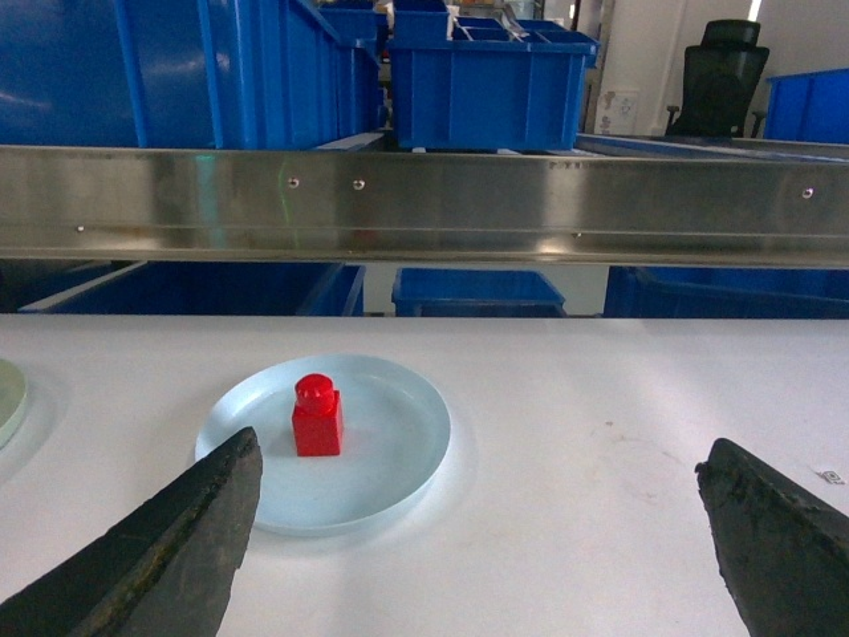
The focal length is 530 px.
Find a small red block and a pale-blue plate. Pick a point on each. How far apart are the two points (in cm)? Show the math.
Small red block: at (317, 417), depth ≈ 36.3 cm
Pale-blue plate: at (399, 458), depth ≈ 38.4 cm
Difference across the image ≈ 6.5 cm
Depth difference = 38.4 − 36.3 = 2.1 cm
Straight-line distance = √(difference across the image² + depth difference²) = √(6.5² + 2.1²) = 6.8 cm
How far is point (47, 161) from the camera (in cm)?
43.6
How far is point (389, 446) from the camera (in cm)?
39.5
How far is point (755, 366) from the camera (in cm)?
51.4
